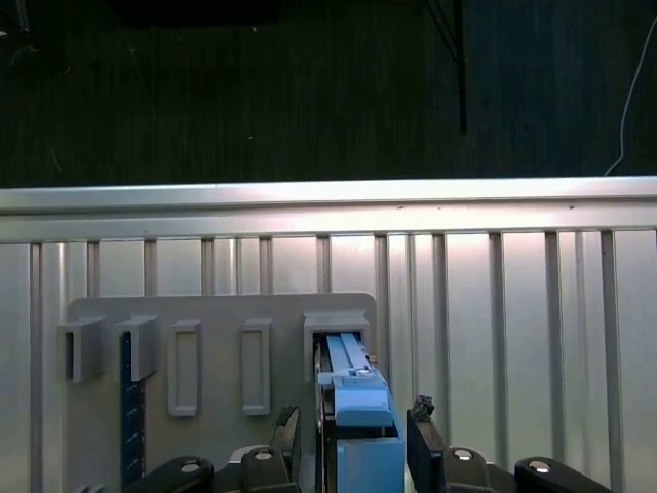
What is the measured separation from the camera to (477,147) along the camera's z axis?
110.8 centimetres

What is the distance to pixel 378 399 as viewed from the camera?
130mm

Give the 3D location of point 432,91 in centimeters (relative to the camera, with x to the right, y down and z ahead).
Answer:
(28.4, -43.5, 110.5)

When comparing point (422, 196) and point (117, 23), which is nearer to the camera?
point (422, 196)

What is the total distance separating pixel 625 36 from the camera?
45.15 inches

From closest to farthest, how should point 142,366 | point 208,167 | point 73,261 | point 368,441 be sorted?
point 368,441 < point 142,366 < point 73,261 < point 208,167

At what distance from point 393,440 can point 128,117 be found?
1.19 metres

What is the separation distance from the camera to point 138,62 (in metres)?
1.09

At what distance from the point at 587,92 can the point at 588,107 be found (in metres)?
0.04

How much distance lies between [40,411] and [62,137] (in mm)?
1061

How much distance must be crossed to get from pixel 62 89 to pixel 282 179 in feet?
2.14

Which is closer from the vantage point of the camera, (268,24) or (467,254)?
(467,254)

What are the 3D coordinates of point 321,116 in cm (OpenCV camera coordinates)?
(-1.9, -36.2, 109.2)

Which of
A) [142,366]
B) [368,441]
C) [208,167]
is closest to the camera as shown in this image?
[368,441]

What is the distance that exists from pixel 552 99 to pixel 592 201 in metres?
1.03

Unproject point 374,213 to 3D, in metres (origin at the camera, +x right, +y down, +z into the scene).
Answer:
(0.031, -0.026, 0.280)

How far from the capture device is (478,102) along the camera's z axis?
111.4 cm

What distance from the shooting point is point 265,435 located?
0.864ft

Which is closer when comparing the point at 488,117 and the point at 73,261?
the point at 73,261

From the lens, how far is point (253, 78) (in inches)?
42.97

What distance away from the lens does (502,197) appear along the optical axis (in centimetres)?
28.0

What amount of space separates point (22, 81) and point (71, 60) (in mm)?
148

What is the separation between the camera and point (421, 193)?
28.0cm
